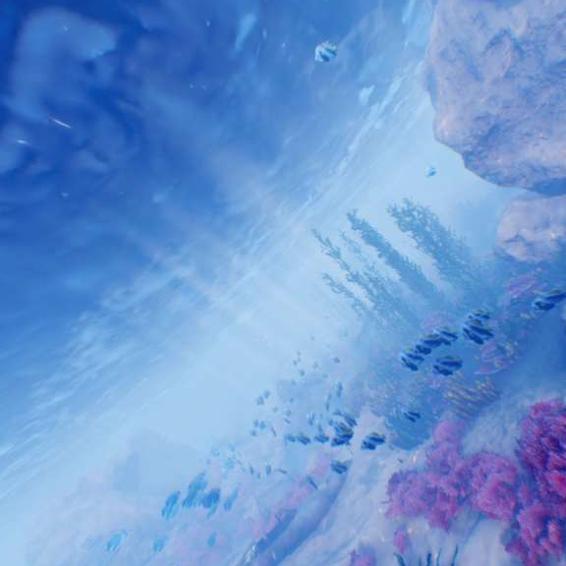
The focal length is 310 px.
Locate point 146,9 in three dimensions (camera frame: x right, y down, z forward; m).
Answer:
(-2.90, -5.85, 6.69)

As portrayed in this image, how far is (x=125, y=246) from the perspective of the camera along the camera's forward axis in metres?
12.7

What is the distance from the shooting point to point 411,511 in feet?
27.2

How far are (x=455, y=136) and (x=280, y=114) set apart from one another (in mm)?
7126

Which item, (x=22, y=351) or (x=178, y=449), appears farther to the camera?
(x=178, y=449)

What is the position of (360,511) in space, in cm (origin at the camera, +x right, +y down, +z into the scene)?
(255, 751, 1042)

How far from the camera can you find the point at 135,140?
909cm

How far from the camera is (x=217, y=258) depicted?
71.3 ft

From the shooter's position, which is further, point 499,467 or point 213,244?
point 213,244

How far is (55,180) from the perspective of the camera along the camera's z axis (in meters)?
8.26

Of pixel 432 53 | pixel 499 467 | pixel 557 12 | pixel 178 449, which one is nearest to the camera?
pixel 499 467

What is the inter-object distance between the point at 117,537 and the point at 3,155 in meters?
11.0

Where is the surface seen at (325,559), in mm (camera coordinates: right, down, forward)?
(1327, 8510, 9801)

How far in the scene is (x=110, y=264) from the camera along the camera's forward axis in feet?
42.6

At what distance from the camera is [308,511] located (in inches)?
472

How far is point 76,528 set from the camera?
76.9 feet

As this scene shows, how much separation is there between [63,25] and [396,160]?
155ft

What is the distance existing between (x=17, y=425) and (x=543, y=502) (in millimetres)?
24094

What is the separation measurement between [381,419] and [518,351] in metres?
7.41

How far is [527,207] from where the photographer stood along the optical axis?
11.1m

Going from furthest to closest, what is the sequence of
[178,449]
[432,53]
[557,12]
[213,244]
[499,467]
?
[178,449], [213,244], [432,53], [557,12], [499,467]

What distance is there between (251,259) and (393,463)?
66.8 ft

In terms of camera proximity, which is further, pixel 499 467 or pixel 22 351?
pixel 22 351
